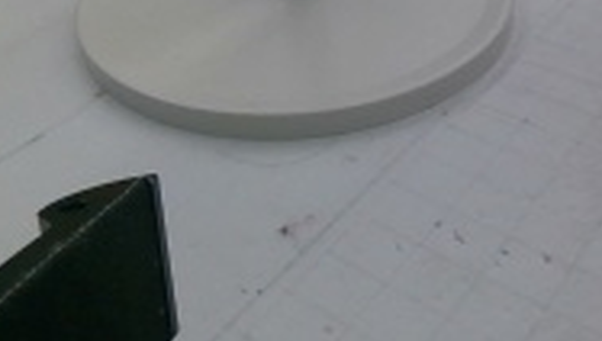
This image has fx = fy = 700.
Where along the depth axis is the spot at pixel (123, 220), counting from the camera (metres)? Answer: 0.088 metres
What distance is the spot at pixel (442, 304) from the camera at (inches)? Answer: 8.3 inches
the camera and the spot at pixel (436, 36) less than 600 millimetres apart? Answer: yes
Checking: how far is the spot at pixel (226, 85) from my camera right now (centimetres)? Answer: 29.1 centimetres
